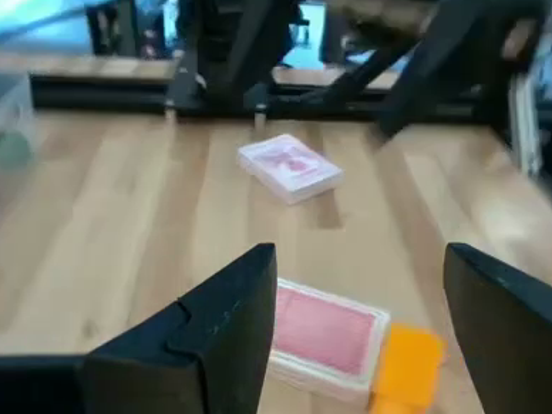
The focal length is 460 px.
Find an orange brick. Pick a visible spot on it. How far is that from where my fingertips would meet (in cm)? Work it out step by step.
Where the fingertips would meet: at (368, 265), depth ≈ 11.0 cm
Orange brick: at (407, 366), depth ≈ 26.1 cm
Ahead = object depth - fingertip depth = 26.1 - 11.0 = 15.1 cm
Right of the fingertips ≈ 3.6 cm
Down from the fingertips ≈ 8.4 cm
Straight-line distance = sqrt(ahead^2 + right^2 + down^2) = sqrt(15.1^2 + 3.6^2 + 8.4^2) = 17.7 cm
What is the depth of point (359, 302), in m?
0.349
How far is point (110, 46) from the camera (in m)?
2.230
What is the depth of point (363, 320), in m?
0.311
